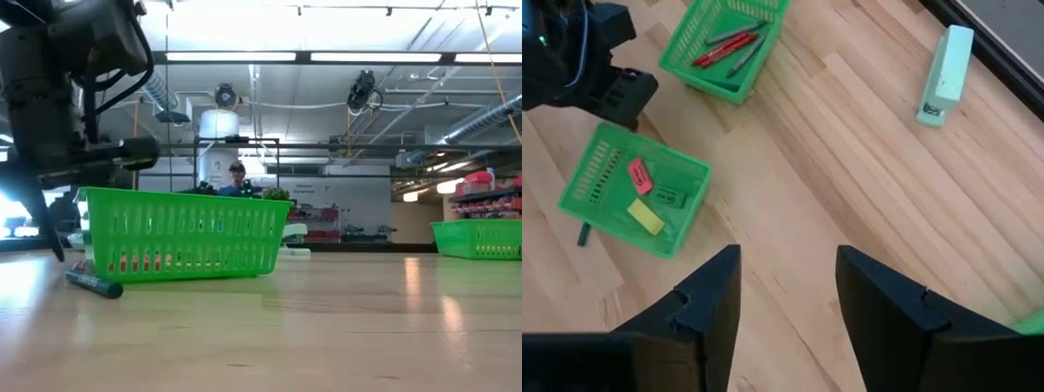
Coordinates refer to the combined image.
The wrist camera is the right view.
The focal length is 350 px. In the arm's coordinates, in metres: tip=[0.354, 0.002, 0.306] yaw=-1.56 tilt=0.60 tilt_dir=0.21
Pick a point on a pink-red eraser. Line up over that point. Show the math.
Pink-red eraser: at (640, 175)
Where the gripper would land: (803, 274)
Error right in the image ≈ -0.201 m
Error up in the image ≈ 0.122 m
Image right, in the arm's axes = (cos(yaw), sin(yaw)) = (cos(-1.56), sin(-1.56)) = (0.011, -1.000)
Image up, in the arm's axes = (-sin(yaw), cos(yaw)) = (1.000, 0.011)
Move = error right * image right + error up * image up = -0.201 * (0.011, -1.000) + 0.122 * (1.000, 0.011) = (0.120, 0.202) m
Target = tip + move = (0.354, 0.002) + (0.120, 0.202) = (0.474, 0.204) m
Distance to move = sqrt(0.120^2 + 0.202^2) = 0.235 m
Lined up before the move (within 0.02 m)? 0.235 >= 0.02, so no
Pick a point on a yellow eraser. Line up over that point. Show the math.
Yellow eraser: at (645, 216)
Where the gripper would land: (803, 274)
Error right in the image ≈ -0.193 m
Error up in the image ≈ 0.071 m
Image right, in the arm's axes = (cos(yaw), sin(yaw)) = (cos(-1.56), sin(-1.56)) = (0.011, -1.000)
Image up, in the arm's axes = (-sin(yaw), cos(yaw)) = (1.000, 0.011)
Move = error right * image right + error up * image up = -0.193 * (0.011, -1.000) + 0.071 * (1.000, 0.011) = (0.069, 0.194) m
Target = tip + move = (0.354, 0.002) + (0.069, 0.194) = (0.423, 0.196) m
Distance to move = sqrt(0.069^2 + 0.194^2) = 0.206 m
Lined up before the move (within 0.02 m)? 0.206 >= 0.02, so no
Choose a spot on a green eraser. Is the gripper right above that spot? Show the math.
Green eraser: at (671, 199)
Where the gripper would land: (803, 274)
Error right in the image ≈ -0.162 m
Error up in the image ≈ 0.093 m
Image right, in the arm's axes = (cos(yaw), sin(yaw)) = (cos(-1.56), sin(-1.56)) = (0.011, -1.000)
Image up, in the arm's axes = (-sin(yaw), cos(yaw)) = (1.000, 0.011)
Move = error right * image right + error up * image up = -0.162 * (0.011, -1.000) + 0.093 * (1.000, 0.011) = (0.091, 0.163) m
Target = tip + move = (0.354, 0.002) + (0.091, 0.163) = (0.445, 0.165) m
Distance to move = sqrt(0.091^2 + 0.163^2) = 0.187 m
Lined up (within 0.02 m)? 0.187 >= 0.02, so no
